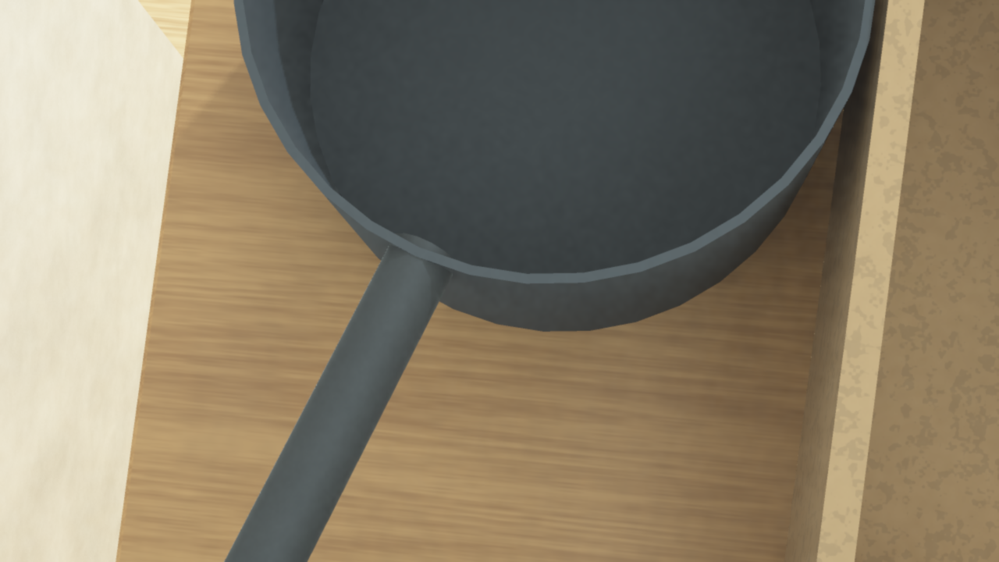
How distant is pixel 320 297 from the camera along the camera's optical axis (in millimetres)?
695

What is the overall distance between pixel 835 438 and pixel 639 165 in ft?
0.555

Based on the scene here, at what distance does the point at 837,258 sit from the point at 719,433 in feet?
0.283

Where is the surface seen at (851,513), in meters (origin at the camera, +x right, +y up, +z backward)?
(0.102, -0.067, -0.551)

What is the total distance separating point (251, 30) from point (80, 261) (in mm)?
656

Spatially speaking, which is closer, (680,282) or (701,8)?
(680,282)

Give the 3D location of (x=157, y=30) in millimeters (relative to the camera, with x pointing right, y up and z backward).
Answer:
(-244, 179, -1357)

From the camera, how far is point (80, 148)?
120.4 centimetres

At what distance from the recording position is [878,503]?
666mm

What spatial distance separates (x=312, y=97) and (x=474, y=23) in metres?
0.066

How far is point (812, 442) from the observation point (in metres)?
0.623

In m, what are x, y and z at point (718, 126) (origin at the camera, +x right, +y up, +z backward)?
(0.080, 0.056, -0.692)

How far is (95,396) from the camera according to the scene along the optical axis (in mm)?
1285

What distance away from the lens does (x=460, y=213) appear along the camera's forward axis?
69.3cm

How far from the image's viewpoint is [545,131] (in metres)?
0.696

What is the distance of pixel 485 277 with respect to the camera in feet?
1.888

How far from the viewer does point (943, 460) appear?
2.188 feet

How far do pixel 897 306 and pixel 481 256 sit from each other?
149 mm

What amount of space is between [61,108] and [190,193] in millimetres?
484

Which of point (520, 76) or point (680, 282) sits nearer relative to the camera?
point (680, 282)
